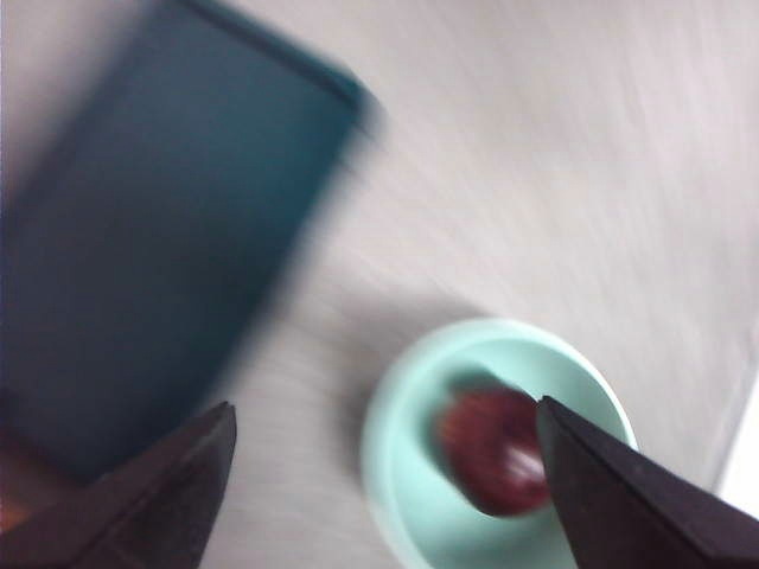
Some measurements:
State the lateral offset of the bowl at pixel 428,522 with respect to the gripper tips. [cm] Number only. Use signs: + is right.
+2.0
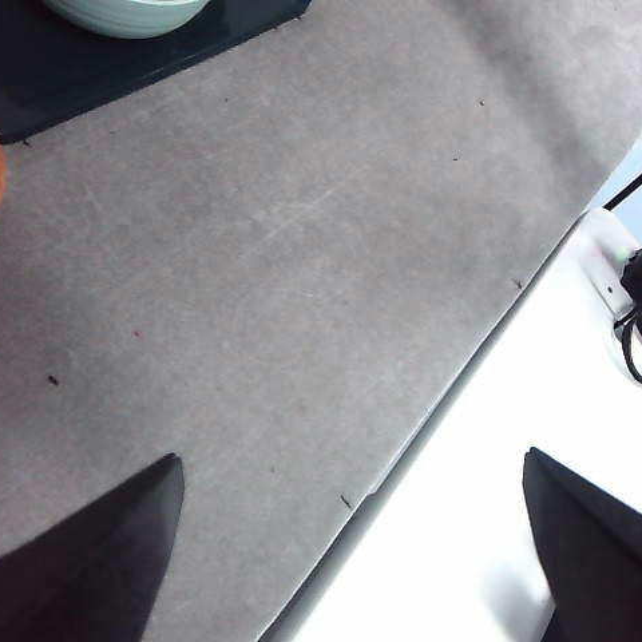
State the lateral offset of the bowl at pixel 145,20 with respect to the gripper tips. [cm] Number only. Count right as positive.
-11.0
